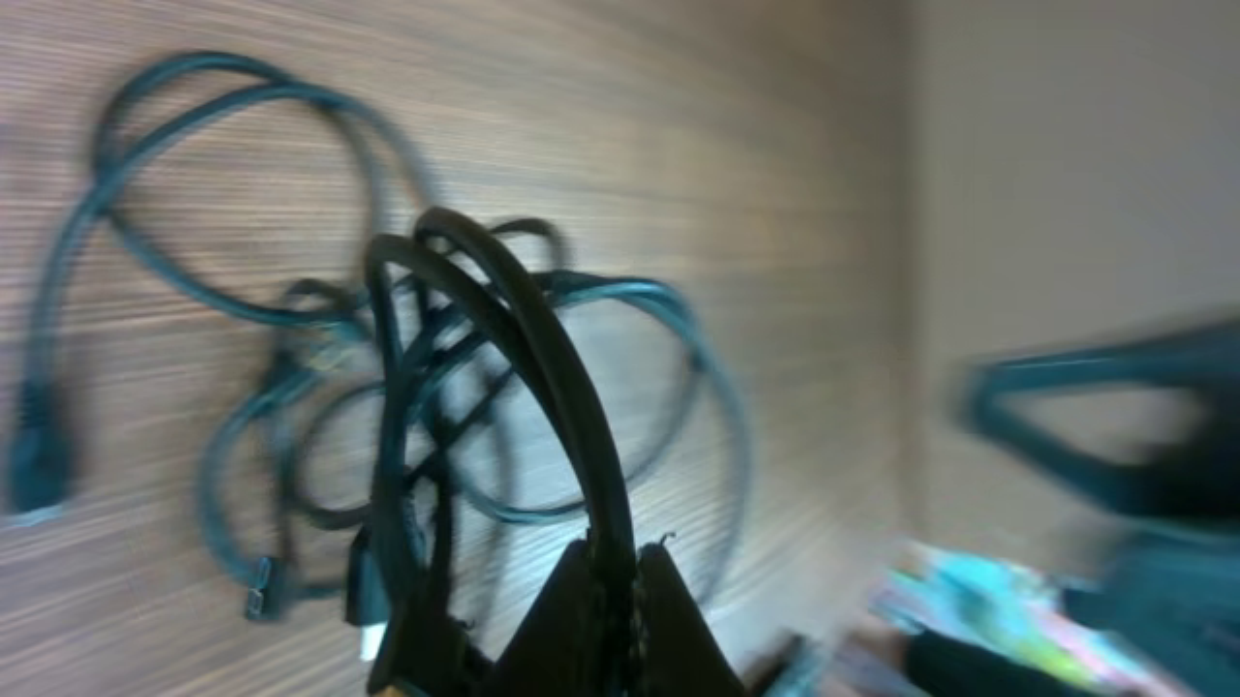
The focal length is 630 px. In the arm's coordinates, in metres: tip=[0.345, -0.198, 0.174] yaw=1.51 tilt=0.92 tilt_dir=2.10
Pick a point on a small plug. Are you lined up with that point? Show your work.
Small plug: at (41, 454)
Going straight down, the gripper lands at: (225, 442)
Gap right in the image ≈ -0.048 m
Gap up in the image ≈ 0.002 m
Image right, in the arm's axes = (cos(yaw), sin(yaw)) = (cos(1.51), sin(1.51)) = (0.061, 0.998)
Image up, in the arm's axes = (-sin(yaw), cos(yaw)) = (-0.998, 0.061)
Move = gap right × image right + gap up × image up = -0.048 × (0.061, 0.998) + 0.002 × (-0.998, 0.061) = (-0.005, -0.048) m
New position = tip + move = (0.345, -0.198) + (-0.005, -0.048) = (0.340, -0.246) m
Distance to move = √((-0.005)² + (-0.048)²) = 0.048 m
Lined up (within 0.02 m)? 0.048 ≥ 0.02, so no
